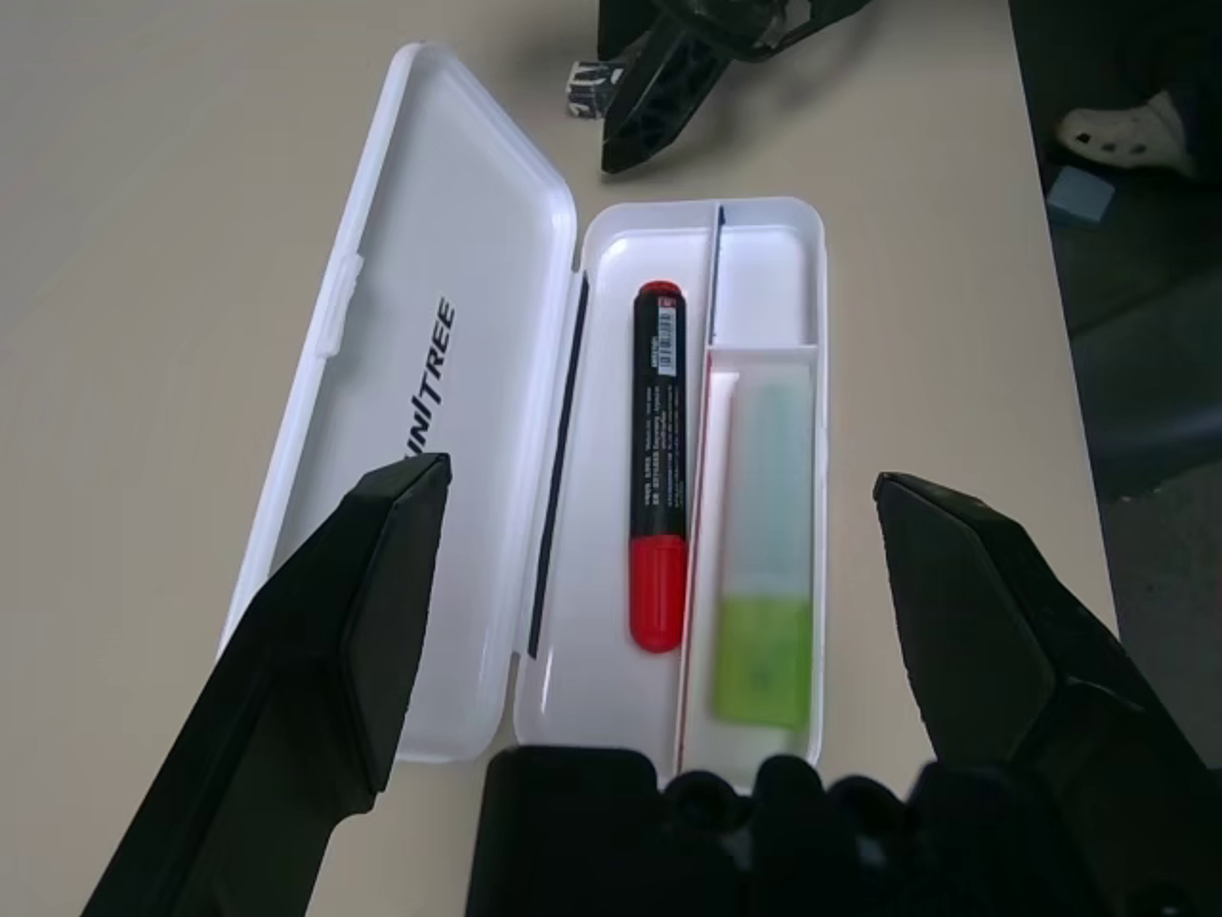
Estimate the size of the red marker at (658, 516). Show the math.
Actual size ~ 12.5 cm
Endpoints: (658, 281), (658, 652)
Size in pixels = 652 - 281 = 371 px
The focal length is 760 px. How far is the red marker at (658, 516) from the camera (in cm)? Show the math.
Depth = focal length * actual size / size in pixels = 760 * 12.5 / 371 = 25.6 cm
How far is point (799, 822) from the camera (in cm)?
6.0
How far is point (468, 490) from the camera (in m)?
0.228
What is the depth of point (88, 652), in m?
0.265
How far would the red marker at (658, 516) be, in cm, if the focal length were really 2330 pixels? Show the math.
Depth = focal length * actual size / size in pixels = 2330 * 12.5 / 371 = 78.5 cm
